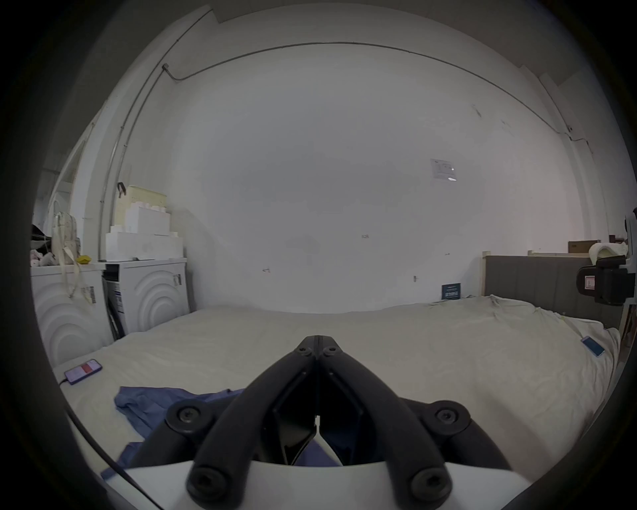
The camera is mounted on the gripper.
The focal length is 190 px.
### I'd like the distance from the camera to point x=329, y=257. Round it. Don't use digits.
Forty-six inches.

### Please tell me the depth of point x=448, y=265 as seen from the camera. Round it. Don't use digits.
Forty-four inches.

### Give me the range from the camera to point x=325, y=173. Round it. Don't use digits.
Forty-six inches.

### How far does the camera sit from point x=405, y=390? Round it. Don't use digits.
Fourteen inches.

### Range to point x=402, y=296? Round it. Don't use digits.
Forty-five inches.

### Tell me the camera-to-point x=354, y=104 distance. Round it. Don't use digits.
Forty-five inches.

